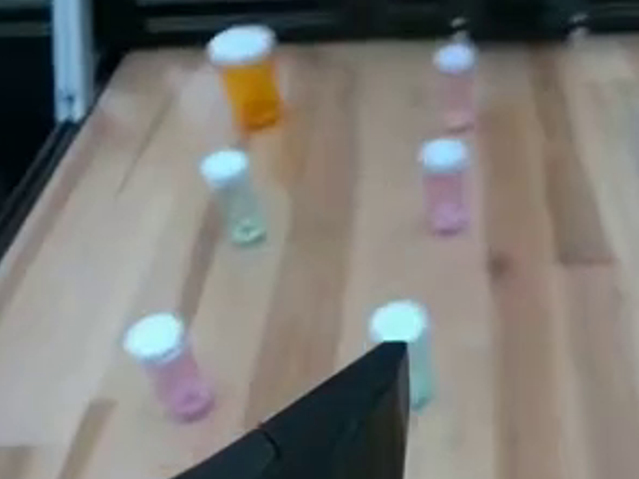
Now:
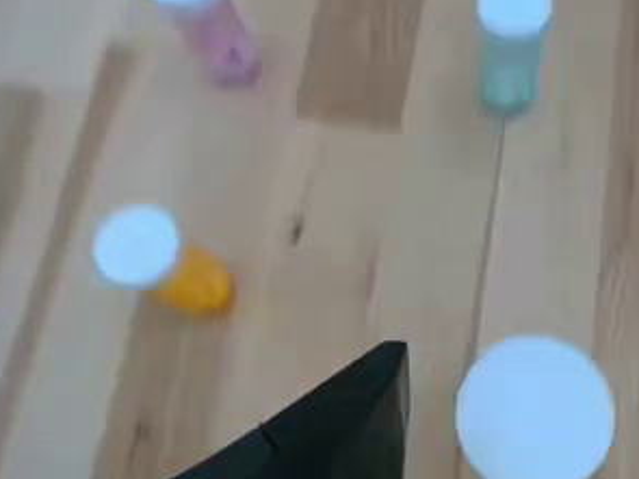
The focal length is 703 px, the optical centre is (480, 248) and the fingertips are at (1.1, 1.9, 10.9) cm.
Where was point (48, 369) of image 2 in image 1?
out of view
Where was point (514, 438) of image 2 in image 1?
out of view
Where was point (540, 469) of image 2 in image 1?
out of view
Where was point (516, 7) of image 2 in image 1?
[402, 324]
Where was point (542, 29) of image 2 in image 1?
[425, 339]
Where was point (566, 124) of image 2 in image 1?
[457, 409]
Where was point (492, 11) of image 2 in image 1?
[383, 328]
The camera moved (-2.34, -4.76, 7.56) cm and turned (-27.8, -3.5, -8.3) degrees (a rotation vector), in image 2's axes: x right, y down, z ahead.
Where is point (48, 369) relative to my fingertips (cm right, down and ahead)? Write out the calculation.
Same point in image 1: out of view, so can't triangulate
Depth by eye: about 26.4 cm
Right of the camera: about -16.4 cm
Down from the camera: about 4.6 cm
Offset = (right, down, depth) - fingertips = (-16.4, 4.6, 26.4) - (1.1, 1.9, 10.9) = (-17.5, 2.7, 15.5) cm
Would the fingertips close on that exact spot? no
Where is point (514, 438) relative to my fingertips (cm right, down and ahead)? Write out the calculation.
Same point in image 1: out of view, so can't triangulate
Depth by eye: about 19.5 cm
Right of the camera = (x - centre x) * depth / focal length = (514 - 480) * 19.5 / 703 = 0.9 cm
Down from the camera = (y - centre y) * depth / focal length = (438 - 248) * 19.5 / 703 = 5.3 cm
Offset = (right, down, depth) - fingertips = (0.9, 5.3, 19.5) - (1.1, 1.9, 10.9) = (-0.2, 3.4, 8.6) cm
Would the fingertips close on that exact spot? no
